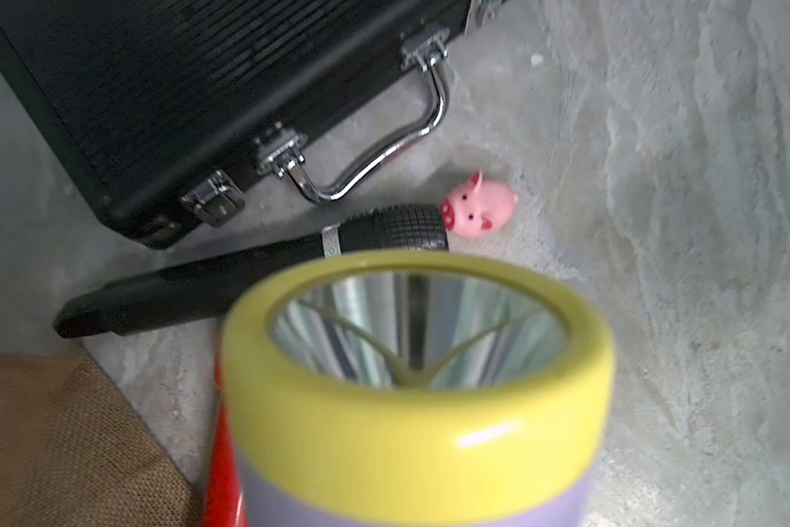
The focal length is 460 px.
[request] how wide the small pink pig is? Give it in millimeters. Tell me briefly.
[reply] 40 mm or so.
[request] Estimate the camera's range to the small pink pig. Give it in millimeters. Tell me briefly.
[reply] Around 265 mm.
